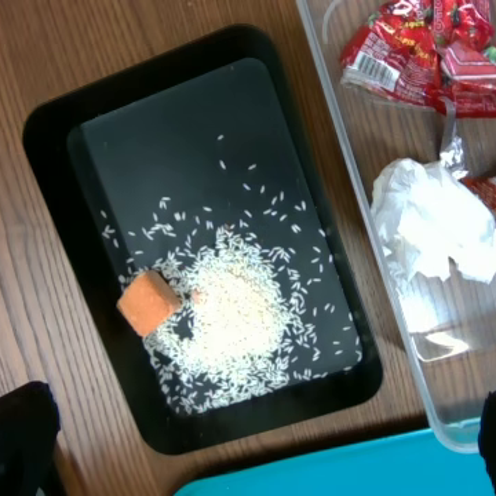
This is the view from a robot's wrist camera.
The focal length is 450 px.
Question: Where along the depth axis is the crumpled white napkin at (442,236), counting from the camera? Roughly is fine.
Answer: 28 centimetres

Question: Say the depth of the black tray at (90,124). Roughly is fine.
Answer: 34 centimetres

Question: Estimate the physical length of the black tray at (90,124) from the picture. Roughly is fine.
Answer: 28 centimetres

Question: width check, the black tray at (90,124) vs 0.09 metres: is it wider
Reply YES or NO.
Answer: YES

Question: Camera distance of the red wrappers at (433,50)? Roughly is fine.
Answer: 29 centimetres

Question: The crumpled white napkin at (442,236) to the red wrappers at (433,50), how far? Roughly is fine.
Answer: 12 centimetres

